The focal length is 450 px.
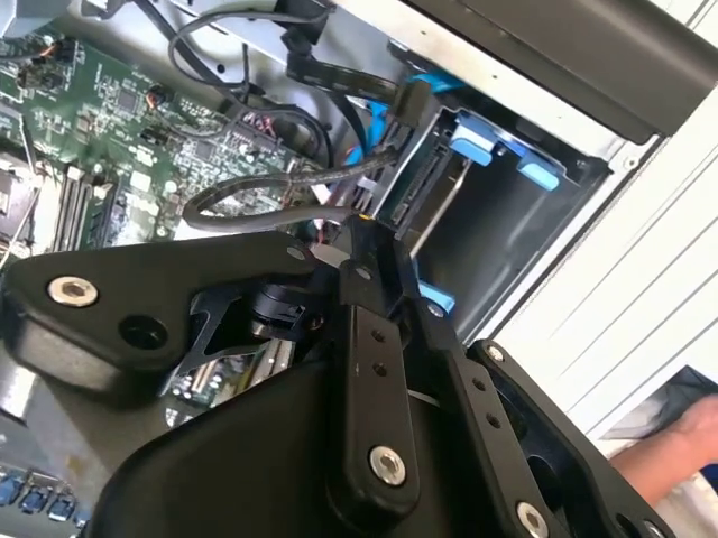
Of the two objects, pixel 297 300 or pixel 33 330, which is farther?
pixel 297 300

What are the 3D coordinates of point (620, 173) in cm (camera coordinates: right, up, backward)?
(9.8, 3.5, -16.5)

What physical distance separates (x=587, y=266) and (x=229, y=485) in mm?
374

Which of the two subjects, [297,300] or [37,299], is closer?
[37,299]

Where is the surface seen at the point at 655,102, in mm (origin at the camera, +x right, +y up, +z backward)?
(103, 57, -151)

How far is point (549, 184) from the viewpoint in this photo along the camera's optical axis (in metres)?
0.177

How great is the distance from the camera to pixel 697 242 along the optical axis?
0.353 m

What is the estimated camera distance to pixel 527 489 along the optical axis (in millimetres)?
74

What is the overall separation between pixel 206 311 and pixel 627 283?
383 millimetres

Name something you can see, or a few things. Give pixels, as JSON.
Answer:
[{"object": "black wire plug", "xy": [348, 213]}]

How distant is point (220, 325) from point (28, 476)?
14.00 inches

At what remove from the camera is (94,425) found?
6.7cm

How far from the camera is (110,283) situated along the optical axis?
0.257 feet

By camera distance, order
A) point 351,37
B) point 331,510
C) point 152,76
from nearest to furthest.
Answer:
point 331,510 → point 351,37 → point 152,76

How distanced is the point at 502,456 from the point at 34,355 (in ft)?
0.258

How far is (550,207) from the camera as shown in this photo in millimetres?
200

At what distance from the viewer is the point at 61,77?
30.1cm

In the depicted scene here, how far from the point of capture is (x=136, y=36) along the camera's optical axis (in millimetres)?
296
